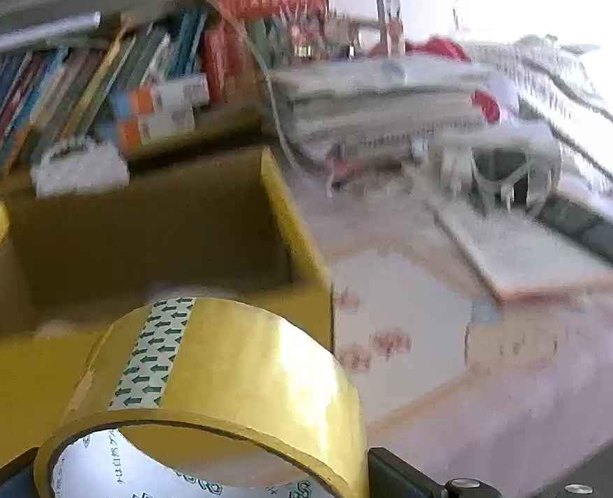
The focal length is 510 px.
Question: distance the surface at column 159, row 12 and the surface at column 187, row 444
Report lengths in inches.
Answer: Roughly 28.9 in.

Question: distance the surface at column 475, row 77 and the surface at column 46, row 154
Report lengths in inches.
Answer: Roughly 25.3 in.

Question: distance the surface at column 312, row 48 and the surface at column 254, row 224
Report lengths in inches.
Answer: Roughly 19.6 in.

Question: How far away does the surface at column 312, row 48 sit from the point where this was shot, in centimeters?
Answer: That's 83.6 cm.

